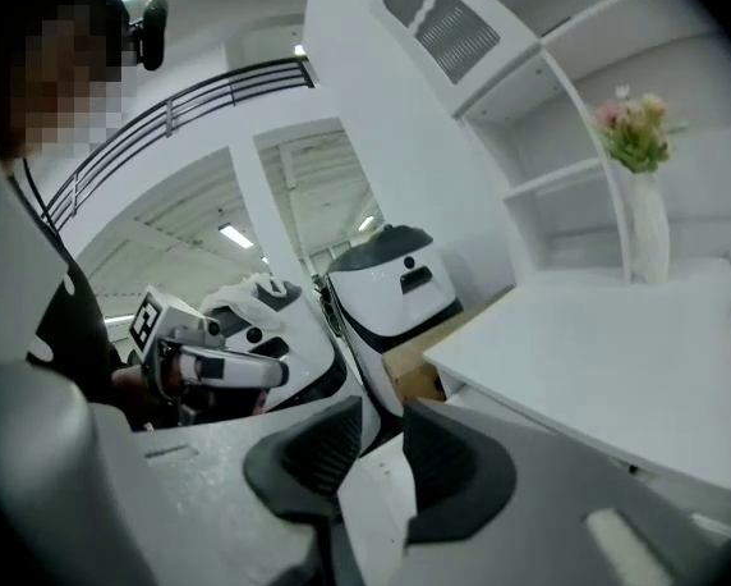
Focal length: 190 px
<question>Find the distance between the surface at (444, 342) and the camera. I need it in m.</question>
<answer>0.383 m</answer>
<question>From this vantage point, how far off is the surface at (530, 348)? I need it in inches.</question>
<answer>9.2 in</answer>
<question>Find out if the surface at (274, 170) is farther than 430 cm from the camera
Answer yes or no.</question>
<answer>no</answer>
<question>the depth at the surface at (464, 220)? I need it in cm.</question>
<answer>84.2 cm</answer>
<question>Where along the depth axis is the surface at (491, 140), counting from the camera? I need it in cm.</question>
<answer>40.1 cm</answer>
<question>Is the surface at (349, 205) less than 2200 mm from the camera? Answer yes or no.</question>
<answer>no</answer>
